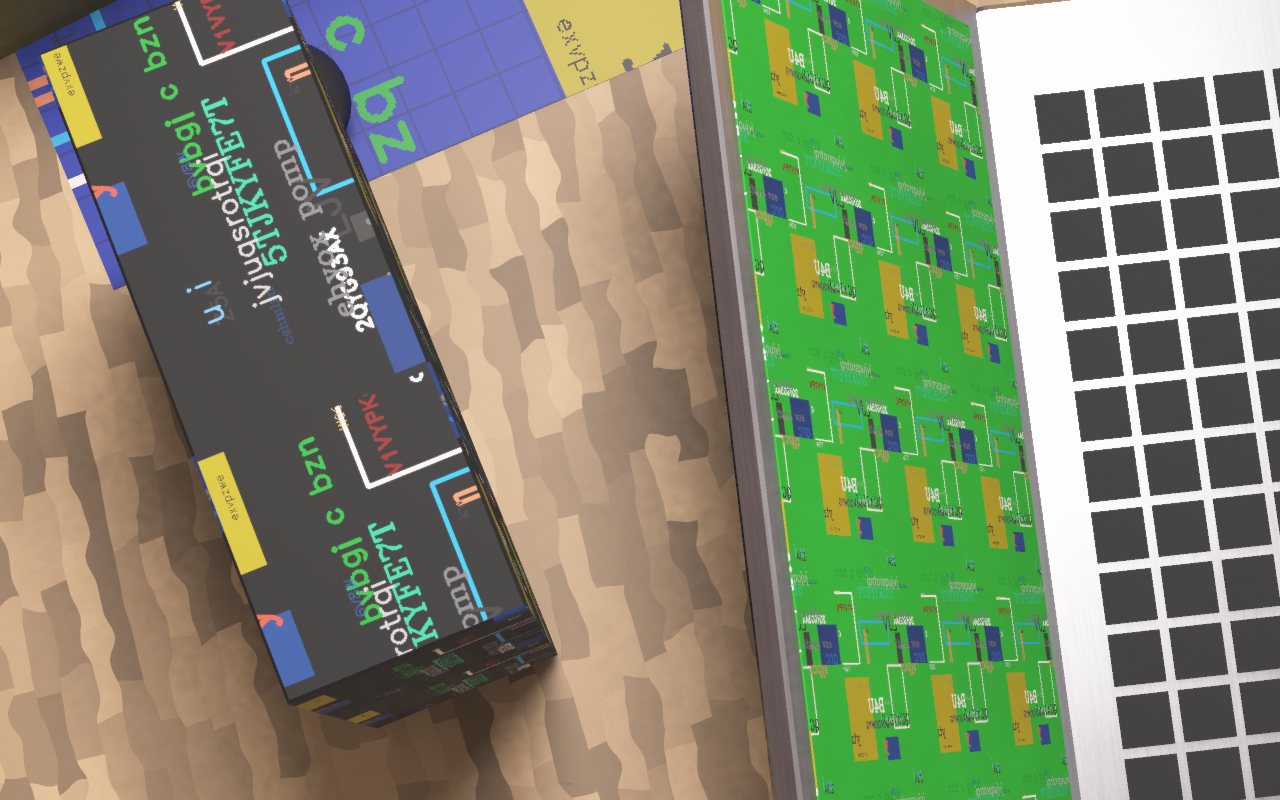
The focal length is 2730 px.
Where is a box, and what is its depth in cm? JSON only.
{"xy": [296, 360], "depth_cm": 64.8}
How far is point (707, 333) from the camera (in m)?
0.864
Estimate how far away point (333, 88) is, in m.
0.842
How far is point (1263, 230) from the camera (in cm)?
85.5
